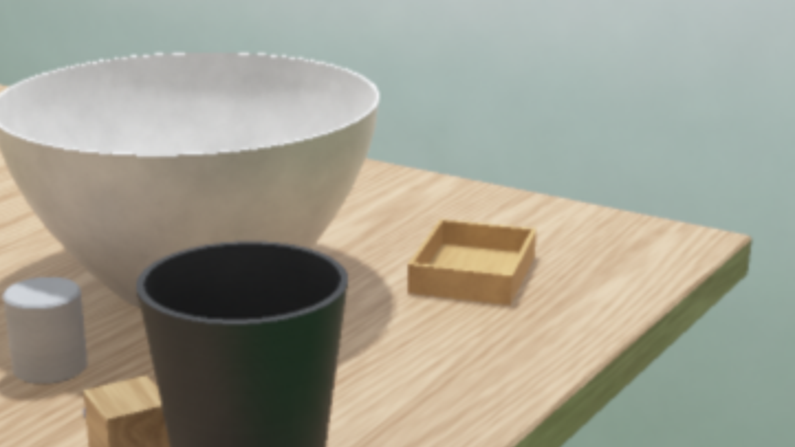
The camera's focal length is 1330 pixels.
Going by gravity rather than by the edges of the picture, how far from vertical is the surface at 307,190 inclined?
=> ~18°
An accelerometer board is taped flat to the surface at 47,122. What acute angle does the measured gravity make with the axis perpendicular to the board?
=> ~74°
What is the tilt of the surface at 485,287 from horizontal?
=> ~90°
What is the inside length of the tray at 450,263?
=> ~7.7 cm
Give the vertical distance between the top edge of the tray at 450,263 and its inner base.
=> ~1.7 cm
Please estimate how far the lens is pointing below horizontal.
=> ~20°
